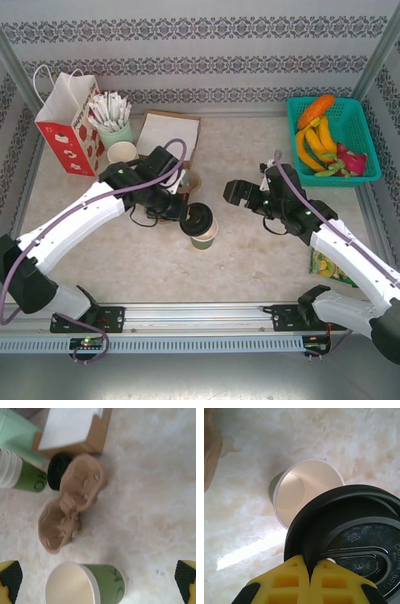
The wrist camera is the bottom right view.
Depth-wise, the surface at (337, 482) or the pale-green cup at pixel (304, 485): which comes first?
surface at (337, 482)
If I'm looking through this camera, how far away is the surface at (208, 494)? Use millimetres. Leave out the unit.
238
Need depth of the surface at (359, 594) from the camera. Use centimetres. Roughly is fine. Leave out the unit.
6
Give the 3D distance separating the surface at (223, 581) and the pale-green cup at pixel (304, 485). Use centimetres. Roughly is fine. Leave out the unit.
21
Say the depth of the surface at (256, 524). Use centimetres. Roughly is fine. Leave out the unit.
27
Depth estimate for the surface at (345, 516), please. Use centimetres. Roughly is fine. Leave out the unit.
8
